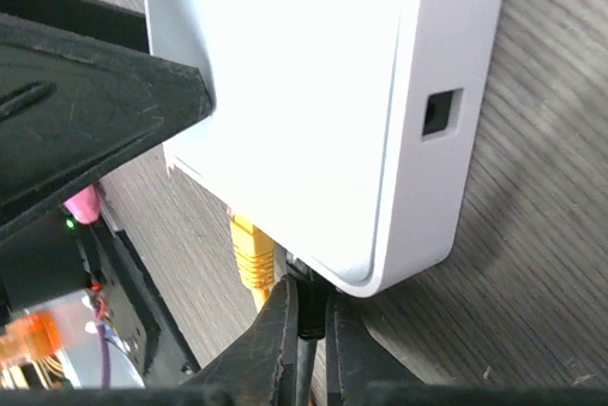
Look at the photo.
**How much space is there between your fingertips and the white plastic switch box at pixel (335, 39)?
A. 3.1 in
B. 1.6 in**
A

